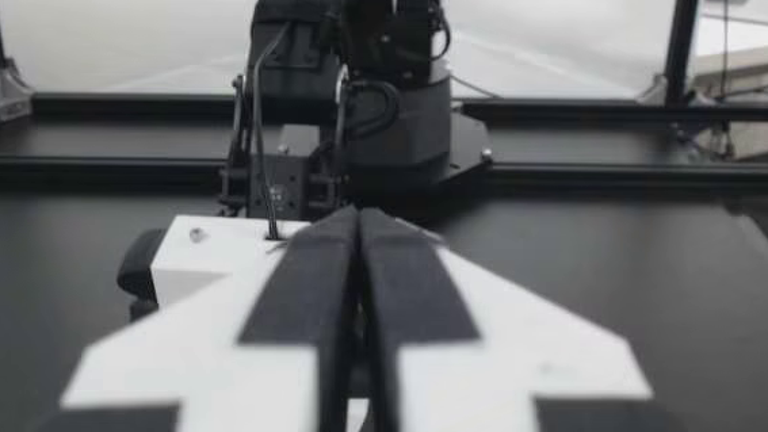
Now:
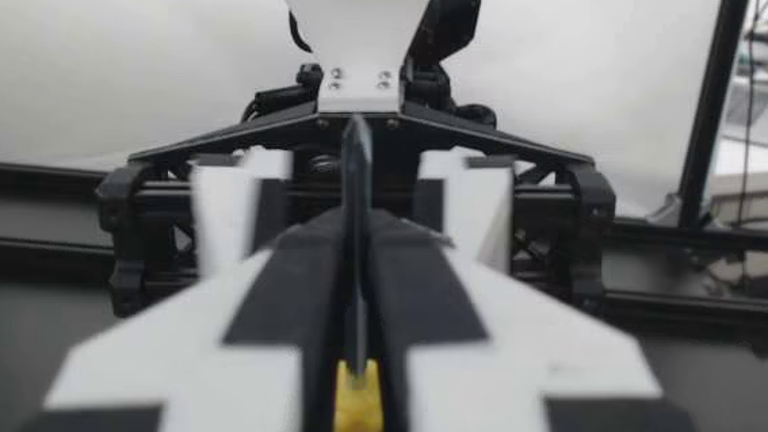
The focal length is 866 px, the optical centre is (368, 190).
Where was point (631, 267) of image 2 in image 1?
[623, 143]
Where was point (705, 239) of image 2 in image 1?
[689, 114]
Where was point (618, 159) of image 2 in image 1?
[608, 45]
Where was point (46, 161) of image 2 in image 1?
[88, 88]
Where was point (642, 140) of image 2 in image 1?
[631, 27]
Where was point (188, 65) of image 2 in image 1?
out of view
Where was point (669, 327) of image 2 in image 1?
[652, 192]
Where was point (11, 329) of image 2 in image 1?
[84, 232]
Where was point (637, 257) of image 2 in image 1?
[627, 135]
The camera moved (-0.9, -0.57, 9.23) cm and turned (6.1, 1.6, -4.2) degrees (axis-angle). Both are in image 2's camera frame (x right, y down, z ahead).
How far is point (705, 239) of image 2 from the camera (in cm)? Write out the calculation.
In image 1: (689, 114)
Lens distortion: small
Corrected for the turn = (689, 114) rotated by (-6.1, -1.6, 4.2) degrees = (662, 229)
Shift in x = 662 - 705 = -43 px
Pixels from centre = 662 - 368 = 294 px
Depth = (focal length × move right - pixels from centre × move ahead) / shift = (866 × (-0.9) - 294 × 9.23) / (-43) = (-779.4 - 2713.62) / (-43) = -3493.02 / (-43) = 81.2 cm
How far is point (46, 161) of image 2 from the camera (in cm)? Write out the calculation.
In image 1: (88, 88)
Lens distortion: small
Corrected for the turn = (88, 88) rotated by (-6.1, -1.6, 4.2) degrees = (68, 159)
Shift in x = 68 - 46 = 22 px
Pixels from centre = 68 - 368 = -300 px
Depth = (focal length × move right - pixels from centre × move ahead) / shift = (866 × (-0.9) - (-300) × 9.23) / 22 = (-779.4 - (-2769)) / 22 = 1989.6 / 22 = 90.4 cm
